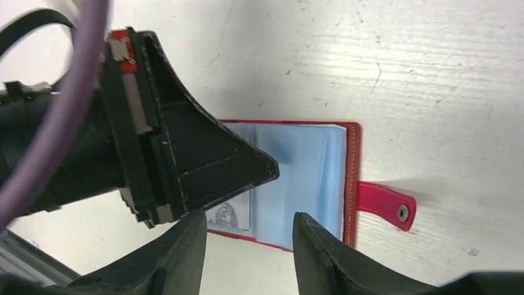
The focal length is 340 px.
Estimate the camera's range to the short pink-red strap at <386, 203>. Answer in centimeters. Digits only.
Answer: 22.9
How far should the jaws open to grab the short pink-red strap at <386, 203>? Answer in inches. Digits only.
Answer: 0.8
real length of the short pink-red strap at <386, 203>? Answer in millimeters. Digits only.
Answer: 40
